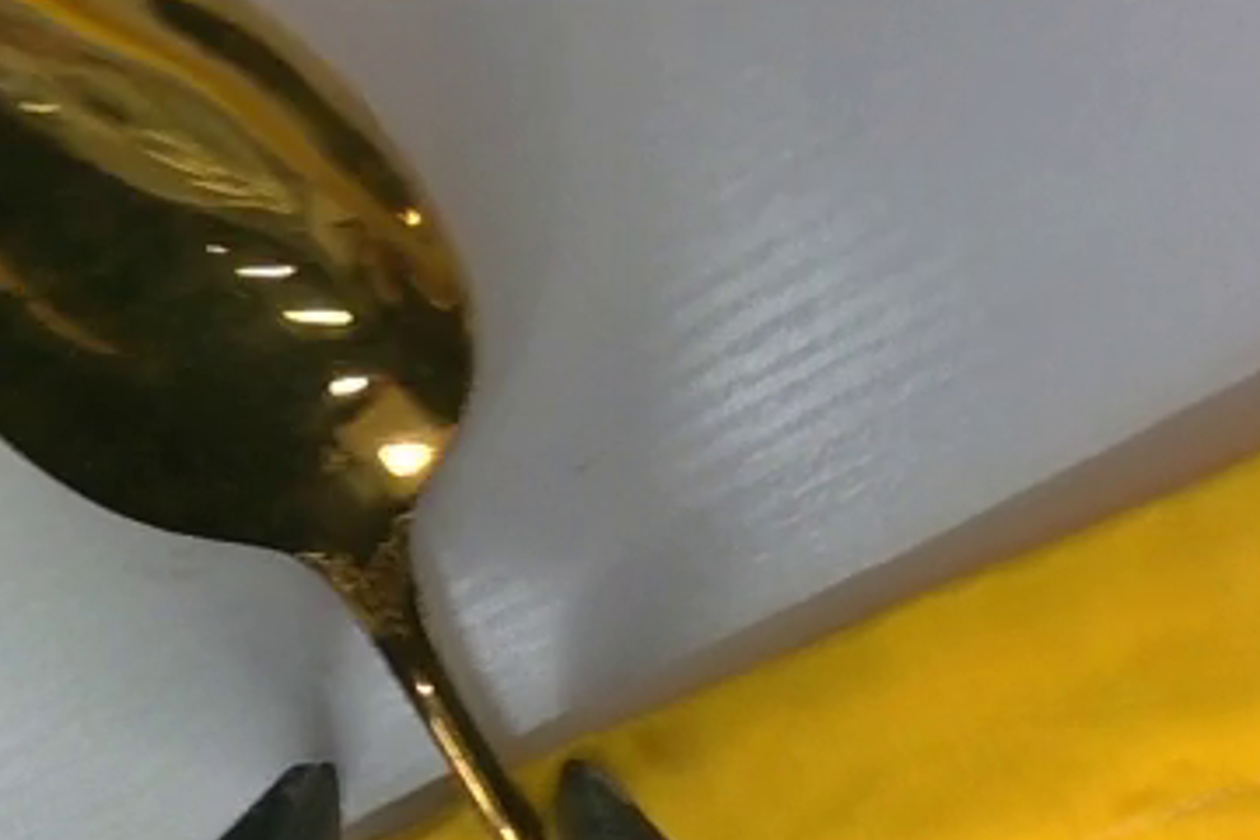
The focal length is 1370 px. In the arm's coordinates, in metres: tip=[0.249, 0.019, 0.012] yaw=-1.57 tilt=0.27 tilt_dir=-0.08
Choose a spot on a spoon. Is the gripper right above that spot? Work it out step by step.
Spoon: at (110, 201)
Spot straight below the gripper: (443, 794)
Offset right in the image ≈ -0.024 m
Offset up in the image ≈ 0.069 m
Image right, in the arm's axes = (cos(yaw), sin(yaw)) = (cos(-1.57), sin(-1.57)) = (0.001, -1.000)
Image up, in the arm's axes = (-sin(yaw), cos(yaw)) = (1.000, 0.001)
Move = offset right * image right + offset up * image up = -0.024 * (0.001, -1.000) + 0.069 * (1.000, 0.001) = (0.069, 0.024) m
New position = tip + move = (0.249, 0.019) + (0.069, 0.024) = (0.318, 0.043) m
Distance to move = sqrt(0.069^2 + 0.024^2) = 0.073 m
Lined up (within 0.02 m)? 0.073 >= 0.02, so no
